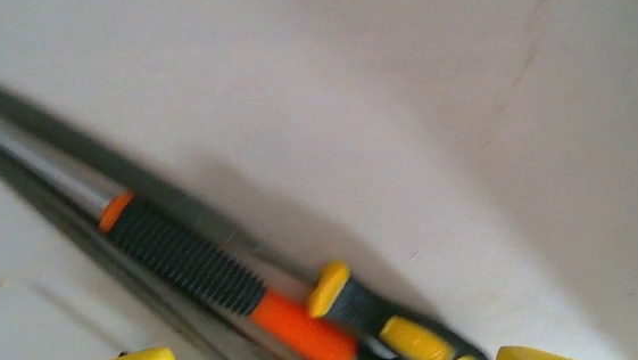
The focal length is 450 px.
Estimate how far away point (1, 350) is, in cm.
11.9
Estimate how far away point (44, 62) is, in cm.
11.3
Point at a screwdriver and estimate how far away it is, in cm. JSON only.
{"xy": [170, 250], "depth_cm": 11.7}
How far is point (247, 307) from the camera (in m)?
0.123
